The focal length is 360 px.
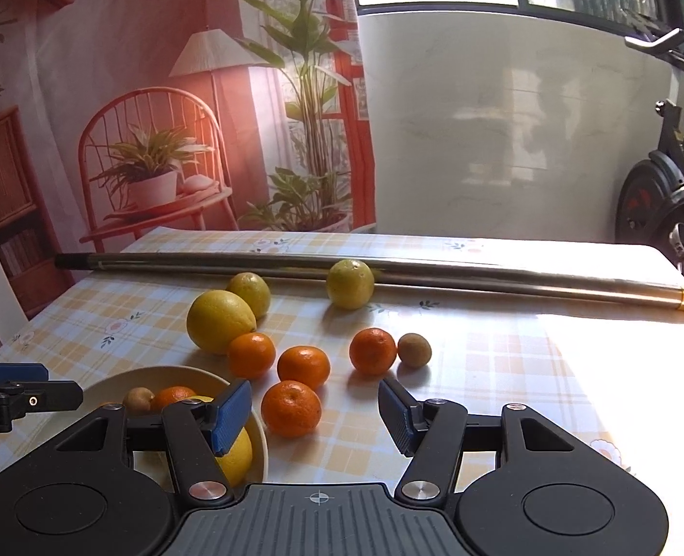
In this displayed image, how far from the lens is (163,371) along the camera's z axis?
253mm

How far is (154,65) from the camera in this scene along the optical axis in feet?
2.429

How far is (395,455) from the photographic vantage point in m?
0.208

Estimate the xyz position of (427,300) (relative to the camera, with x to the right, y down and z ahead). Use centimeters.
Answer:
(8.5, 2.2, 35.4)

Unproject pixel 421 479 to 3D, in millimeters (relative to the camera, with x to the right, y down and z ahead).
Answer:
(16, 38, 60)

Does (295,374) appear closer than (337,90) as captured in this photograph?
Yes

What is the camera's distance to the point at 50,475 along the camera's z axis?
1.68 inches

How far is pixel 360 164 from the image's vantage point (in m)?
1.178

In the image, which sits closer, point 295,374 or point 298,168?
point 295,374

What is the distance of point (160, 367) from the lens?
255mm

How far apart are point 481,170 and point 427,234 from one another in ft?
1.162

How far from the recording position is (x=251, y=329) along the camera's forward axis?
296 millimetres

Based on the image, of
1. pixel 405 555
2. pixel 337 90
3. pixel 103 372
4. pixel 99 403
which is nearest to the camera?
pixel 405 555

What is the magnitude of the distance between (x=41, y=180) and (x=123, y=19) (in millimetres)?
481

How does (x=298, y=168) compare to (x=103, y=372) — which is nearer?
(x=103, y=372)

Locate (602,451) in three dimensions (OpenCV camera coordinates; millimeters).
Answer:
(180, 112, 176)

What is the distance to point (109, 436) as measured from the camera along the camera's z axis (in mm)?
63

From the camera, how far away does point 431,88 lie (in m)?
1.189

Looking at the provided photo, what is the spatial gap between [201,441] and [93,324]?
0.403 metres

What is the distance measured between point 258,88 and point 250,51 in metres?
0.115

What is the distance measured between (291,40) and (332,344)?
0.973m

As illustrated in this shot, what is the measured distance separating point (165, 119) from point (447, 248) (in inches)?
31.55

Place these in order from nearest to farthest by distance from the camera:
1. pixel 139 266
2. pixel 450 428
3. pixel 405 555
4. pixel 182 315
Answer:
pixel 405 555, pixel 450 428, pixel 182 315, pixel 139 266
